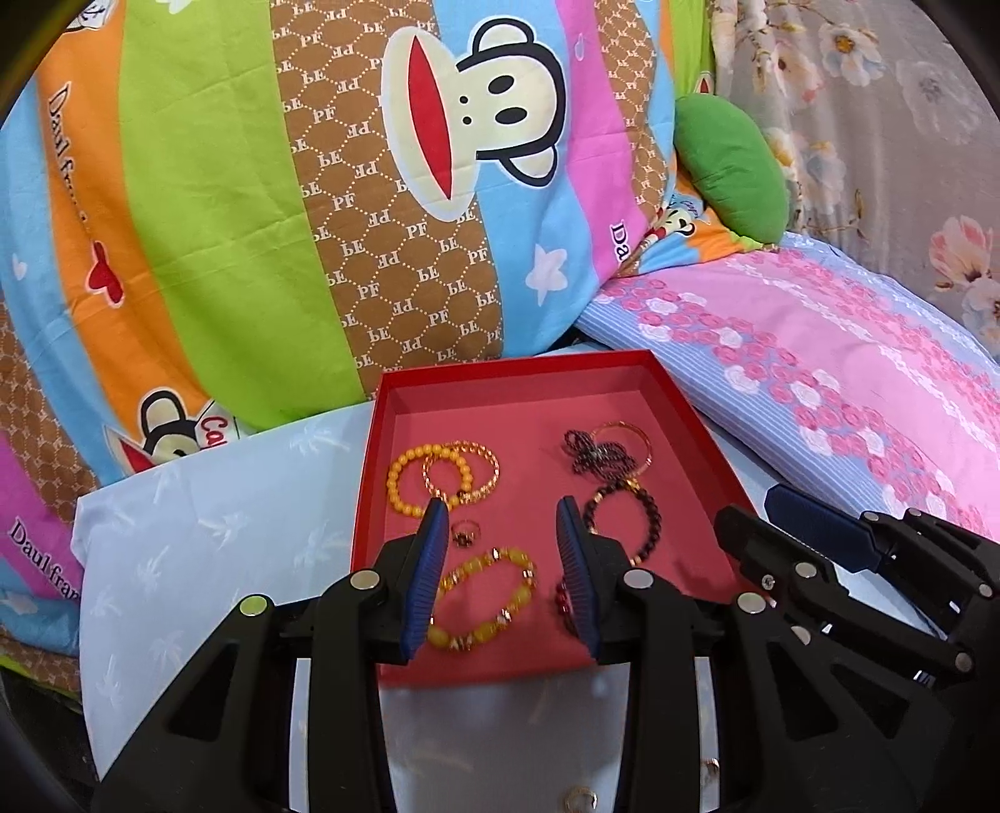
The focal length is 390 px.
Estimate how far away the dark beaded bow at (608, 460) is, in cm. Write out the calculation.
Physical size: about 6.0 cm
Edges: (563, 447), (635, 468)
Apparent size = sqrt((635 - 563)^2 + (468 - 447)^2) = 75 px
Distance = focal length * physical size / apparent size = 390 * 6.0 / 75 = 31.2 cm
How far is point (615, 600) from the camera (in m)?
0.07
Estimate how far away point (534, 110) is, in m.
0.28
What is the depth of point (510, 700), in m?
0.17
